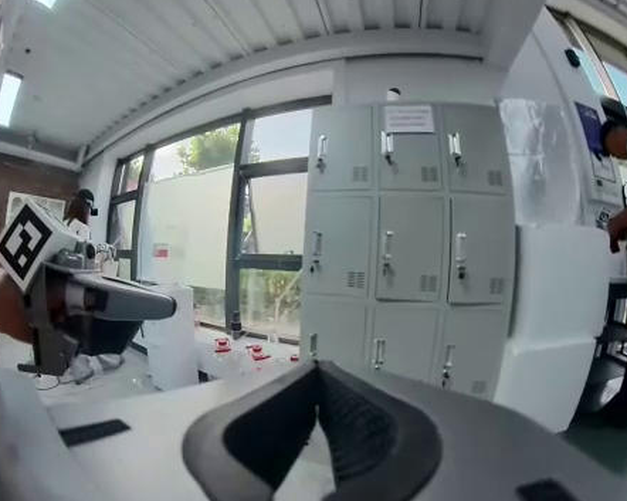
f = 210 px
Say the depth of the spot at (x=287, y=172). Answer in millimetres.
1799 mm
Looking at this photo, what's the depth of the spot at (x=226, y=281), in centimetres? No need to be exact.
183 cm
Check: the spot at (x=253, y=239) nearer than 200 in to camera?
yes
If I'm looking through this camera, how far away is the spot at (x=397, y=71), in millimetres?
1279 mm
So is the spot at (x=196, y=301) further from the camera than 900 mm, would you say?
yes
